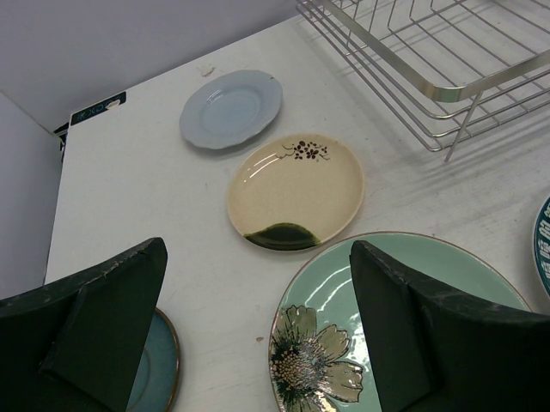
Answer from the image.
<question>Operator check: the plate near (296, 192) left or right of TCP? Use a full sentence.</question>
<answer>To line up with the plate near (296, 192), the gripper must shift right.</answer>
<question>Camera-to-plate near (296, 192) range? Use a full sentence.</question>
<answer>As far as I can tell, the plate near (296, 192) is 373 mm from the camera.</answer>
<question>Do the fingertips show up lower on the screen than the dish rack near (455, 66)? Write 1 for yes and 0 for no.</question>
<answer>1.</answer>
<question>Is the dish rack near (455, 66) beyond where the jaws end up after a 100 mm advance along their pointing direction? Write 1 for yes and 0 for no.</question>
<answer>1</answer>
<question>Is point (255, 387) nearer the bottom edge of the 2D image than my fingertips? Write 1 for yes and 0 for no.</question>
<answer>1.</answer>
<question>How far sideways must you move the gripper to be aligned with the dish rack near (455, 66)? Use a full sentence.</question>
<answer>Taken left-right from the claw, the dish rack near (455, 66) is located 234 mm to the right.</answer>
